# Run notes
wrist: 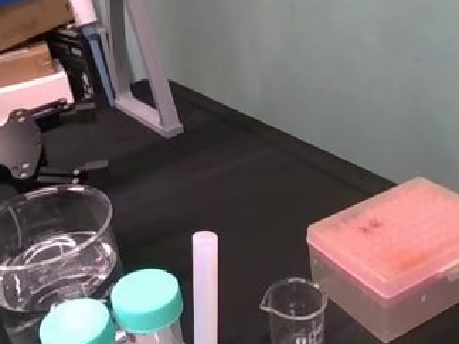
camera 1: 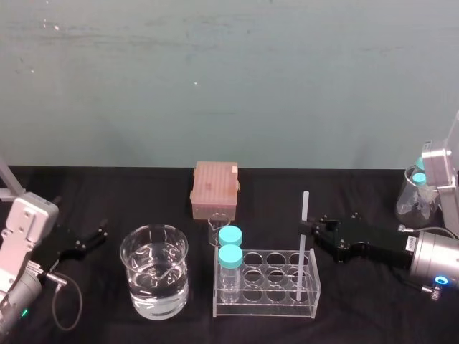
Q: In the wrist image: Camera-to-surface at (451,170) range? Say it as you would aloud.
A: eighty-seven centimetres
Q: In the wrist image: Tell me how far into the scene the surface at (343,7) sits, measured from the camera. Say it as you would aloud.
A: ninety-three centimetres
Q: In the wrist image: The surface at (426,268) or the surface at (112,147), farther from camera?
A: the surface at (112,147)
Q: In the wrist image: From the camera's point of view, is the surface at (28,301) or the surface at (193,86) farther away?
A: the surface at (193,86)
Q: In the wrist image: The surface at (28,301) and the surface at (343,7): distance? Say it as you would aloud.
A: seventy-six centimetres
